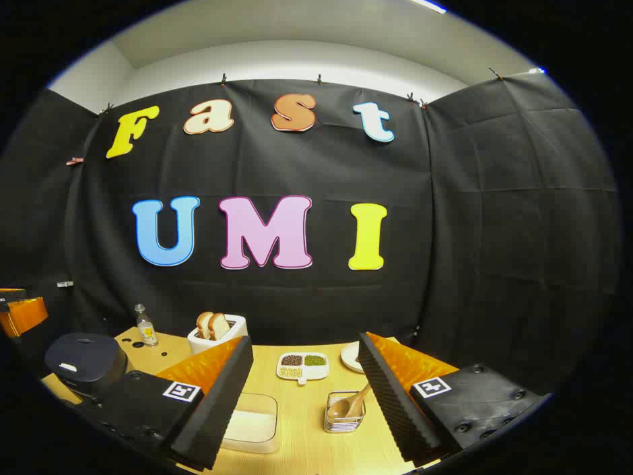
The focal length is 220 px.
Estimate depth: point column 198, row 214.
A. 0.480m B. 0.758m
B
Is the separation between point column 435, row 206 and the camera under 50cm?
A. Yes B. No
B
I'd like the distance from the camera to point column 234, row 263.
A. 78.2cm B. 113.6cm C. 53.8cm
A
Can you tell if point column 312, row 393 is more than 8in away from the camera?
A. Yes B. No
A
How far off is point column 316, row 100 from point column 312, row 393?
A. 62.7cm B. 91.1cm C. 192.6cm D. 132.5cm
D
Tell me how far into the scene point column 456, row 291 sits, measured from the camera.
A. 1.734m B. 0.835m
B
